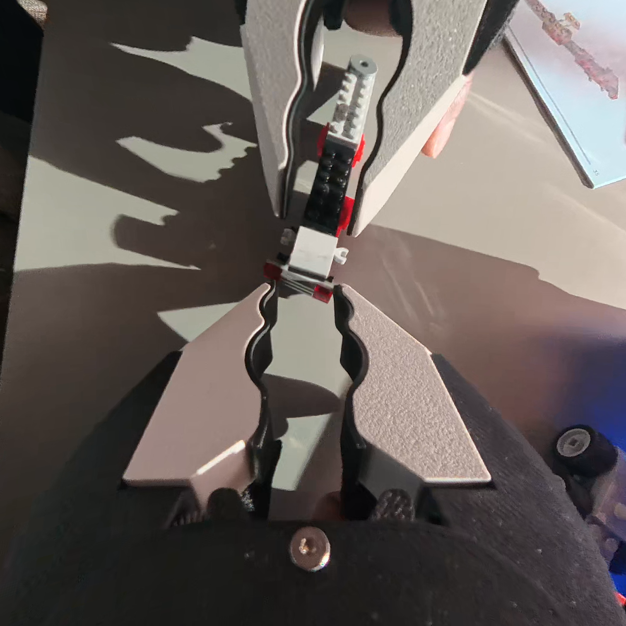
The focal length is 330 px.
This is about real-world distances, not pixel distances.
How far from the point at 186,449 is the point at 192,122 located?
164mm

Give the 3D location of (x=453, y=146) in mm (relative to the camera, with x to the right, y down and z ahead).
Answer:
(79, -93, 190)

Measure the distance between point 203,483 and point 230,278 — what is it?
0.104m

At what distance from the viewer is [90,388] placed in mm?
134

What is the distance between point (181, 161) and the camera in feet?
0.539

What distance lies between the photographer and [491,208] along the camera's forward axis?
183 mm

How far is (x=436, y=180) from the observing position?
18.3 cm

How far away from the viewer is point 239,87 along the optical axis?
0.588ft

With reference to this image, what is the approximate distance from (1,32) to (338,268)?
0.287 m

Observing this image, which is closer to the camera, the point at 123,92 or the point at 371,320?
the point at 371,320

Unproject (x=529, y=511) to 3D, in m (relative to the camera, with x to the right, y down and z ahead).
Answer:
(0.039, 0.036, 0.060)

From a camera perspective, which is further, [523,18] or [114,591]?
[523,18]

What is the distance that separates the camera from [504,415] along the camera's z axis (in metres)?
0.156

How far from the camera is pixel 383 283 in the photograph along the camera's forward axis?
6.45 inches

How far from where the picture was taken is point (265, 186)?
16.7 centimetres

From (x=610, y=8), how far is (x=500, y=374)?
0.902 feet

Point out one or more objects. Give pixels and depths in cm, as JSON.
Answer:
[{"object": "white block", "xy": [313, 251], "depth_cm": 13.3}, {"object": "instruction booklet", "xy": [601, 72], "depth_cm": 21.9}]

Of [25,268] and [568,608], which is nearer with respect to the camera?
[568,608]
